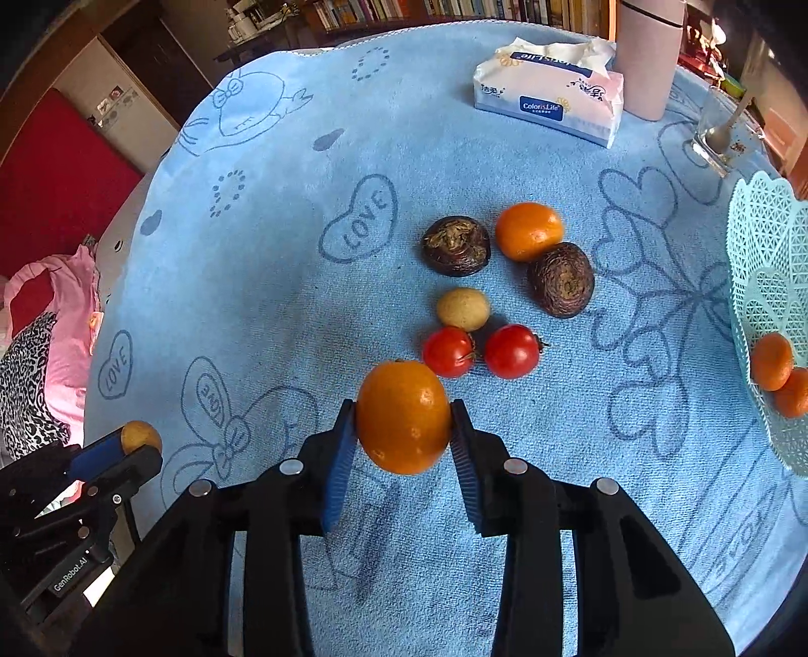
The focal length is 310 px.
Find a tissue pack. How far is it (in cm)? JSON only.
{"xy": [523, 83], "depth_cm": 17.5}
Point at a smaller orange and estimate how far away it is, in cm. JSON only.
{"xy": [528, 229], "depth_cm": 15.3}
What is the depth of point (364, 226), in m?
0.216
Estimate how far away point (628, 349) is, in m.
0.143
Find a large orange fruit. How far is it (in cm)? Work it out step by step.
Location: (402, 402)
Edges: (355, 417), (450, 417)
Size in pixels = 450 − 355 = 95 px
Real size ≈ 3.5 cm
Distance from the camera = focal length × real size / size in pixels = 310 × 3.5 / 95 = 11.4 cm
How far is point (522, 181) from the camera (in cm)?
19.2
